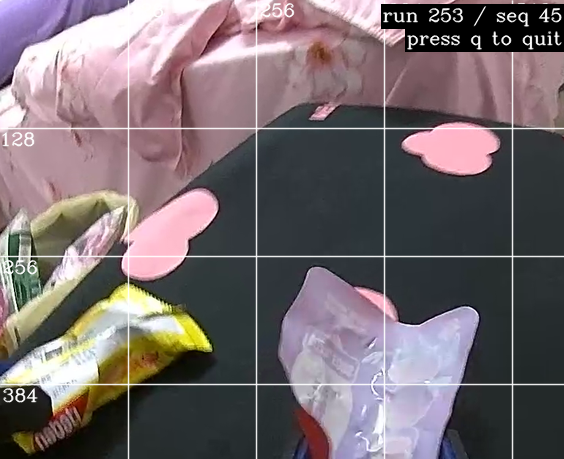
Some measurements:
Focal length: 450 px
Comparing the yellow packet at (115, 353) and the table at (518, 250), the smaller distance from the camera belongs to the yellow packet.
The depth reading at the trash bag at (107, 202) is 43.3 centimeters.
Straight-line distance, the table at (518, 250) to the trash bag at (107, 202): 37.0 centimeters.
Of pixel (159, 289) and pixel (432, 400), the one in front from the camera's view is pixel (432, 400).
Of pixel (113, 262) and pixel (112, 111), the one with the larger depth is pixel (112, 111).
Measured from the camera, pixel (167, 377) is 19.5 centimeters away.
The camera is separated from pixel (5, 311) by 34.6 centimeters.
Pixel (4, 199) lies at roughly 145.2 centimeters from the camera.
